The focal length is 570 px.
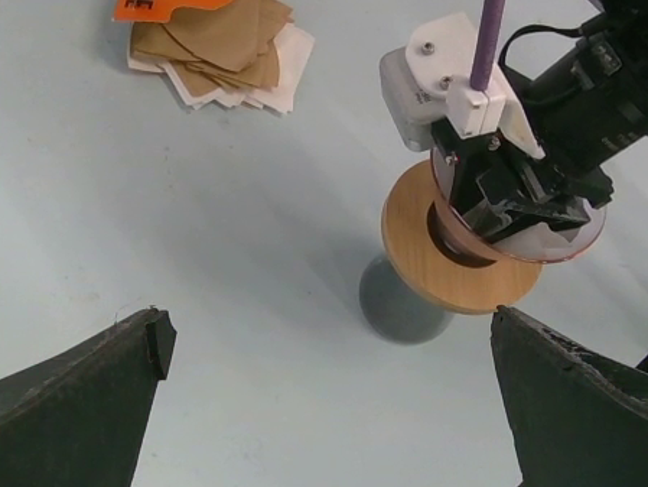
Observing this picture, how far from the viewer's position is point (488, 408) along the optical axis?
0.495 meters

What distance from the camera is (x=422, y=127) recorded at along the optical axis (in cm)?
24.3

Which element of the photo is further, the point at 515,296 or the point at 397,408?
the point at 397,408

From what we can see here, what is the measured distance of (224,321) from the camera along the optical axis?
0.479 metres

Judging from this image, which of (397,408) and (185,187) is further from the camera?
(185,187)

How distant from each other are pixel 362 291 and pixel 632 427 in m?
0.438

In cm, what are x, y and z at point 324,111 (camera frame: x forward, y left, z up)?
(59.6, 0.0, 13.8)

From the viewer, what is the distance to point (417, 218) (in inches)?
15.43

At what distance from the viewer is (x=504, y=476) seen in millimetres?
472

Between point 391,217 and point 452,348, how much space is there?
0.597ft

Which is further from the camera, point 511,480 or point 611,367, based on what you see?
point 511,480

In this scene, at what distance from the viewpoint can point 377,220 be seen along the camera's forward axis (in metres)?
0.553

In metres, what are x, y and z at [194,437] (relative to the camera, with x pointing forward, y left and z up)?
(0.435, 0.101, -0.150)

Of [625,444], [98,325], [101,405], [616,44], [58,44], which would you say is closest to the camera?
[625,444]

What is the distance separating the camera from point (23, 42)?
55.6 cm

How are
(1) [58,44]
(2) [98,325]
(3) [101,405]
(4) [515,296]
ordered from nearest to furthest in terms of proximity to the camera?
(3) [101,405]
(4) [515,296]
(2) [98,325]
(1) [58,44]

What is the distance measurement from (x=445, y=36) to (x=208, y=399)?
12.99 inches

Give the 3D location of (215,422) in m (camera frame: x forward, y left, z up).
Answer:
(0.442, 0.085, -0.141)

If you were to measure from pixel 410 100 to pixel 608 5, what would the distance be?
0.304 ft

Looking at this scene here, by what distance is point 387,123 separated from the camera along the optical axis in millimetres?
607

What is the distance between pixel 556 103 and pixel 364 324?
278 mm

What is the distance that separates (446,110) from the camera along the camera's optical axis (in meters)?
0.236

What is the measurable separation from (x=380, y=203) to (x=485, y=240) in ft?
0.789
